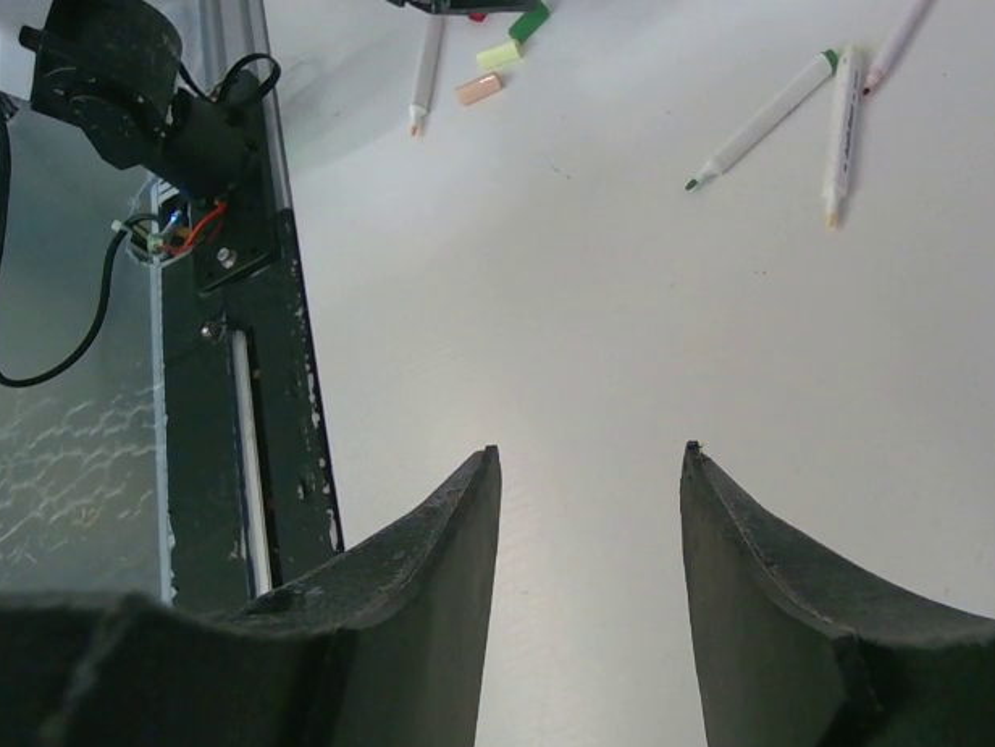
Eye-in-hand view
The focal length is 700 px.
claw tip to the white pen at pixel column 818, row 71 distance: 33.7 centimeters.
